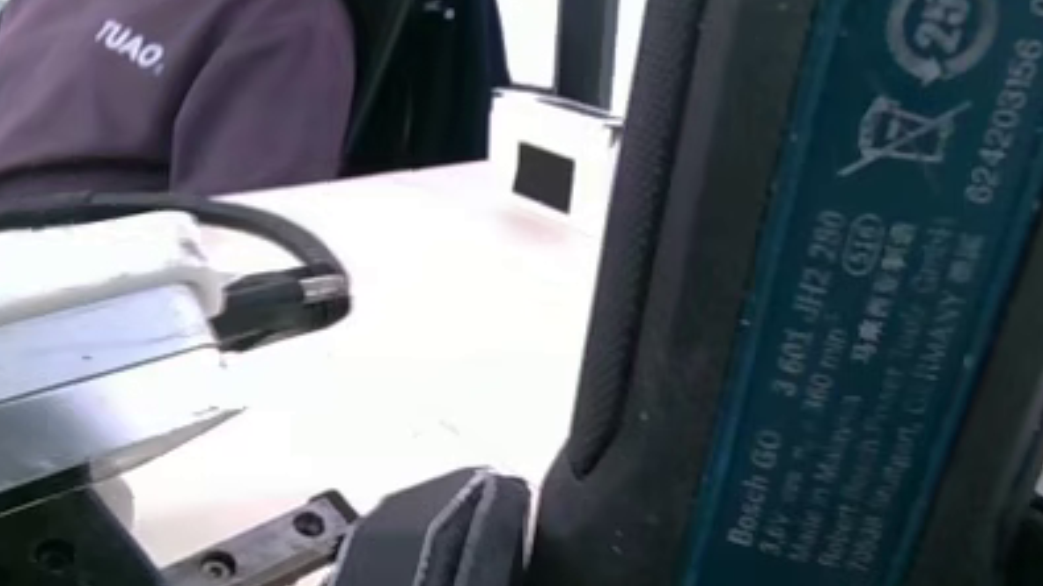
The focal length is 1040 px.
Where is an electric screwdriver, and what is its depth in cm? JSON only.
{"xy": [930, 46], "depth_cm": 5.9}
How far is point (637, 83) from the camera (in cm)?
6.7
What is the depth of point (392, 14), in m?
0.933
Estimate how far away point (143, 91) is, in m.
0.879
